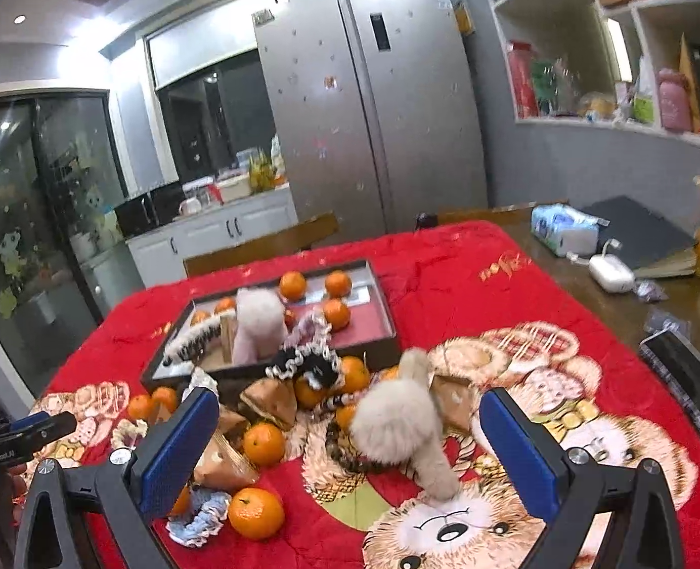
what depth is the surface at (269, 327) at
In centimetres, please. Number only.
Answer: 33.8
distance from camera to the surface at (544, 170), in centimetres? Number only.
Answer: 89.5
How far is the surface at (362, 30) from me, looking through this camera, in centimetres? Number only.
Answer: 101.3
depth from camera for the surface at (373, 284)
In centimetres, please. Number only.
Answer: 45.6
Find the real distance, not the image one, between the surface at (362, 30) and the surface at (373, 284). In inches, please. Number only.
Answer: 48.4
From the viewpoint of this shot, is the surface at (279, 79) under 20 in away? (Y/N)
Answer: N
